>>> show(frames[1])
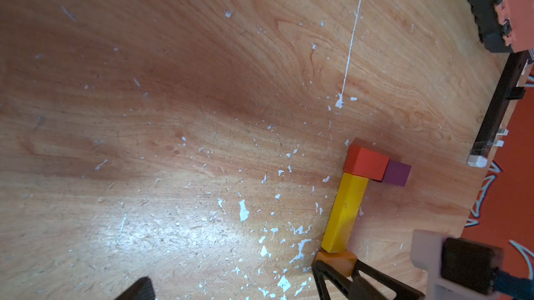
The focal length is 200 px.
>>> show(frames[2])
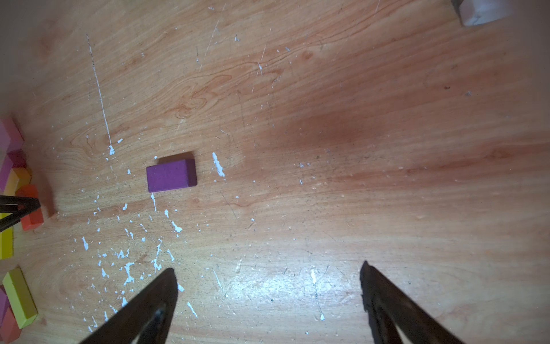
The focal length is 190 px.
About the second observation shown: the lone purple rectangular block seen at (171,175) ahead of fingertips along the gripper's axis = 12.5 cm
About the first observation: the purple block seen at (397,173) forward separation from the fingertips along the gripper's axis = 17.0 cm
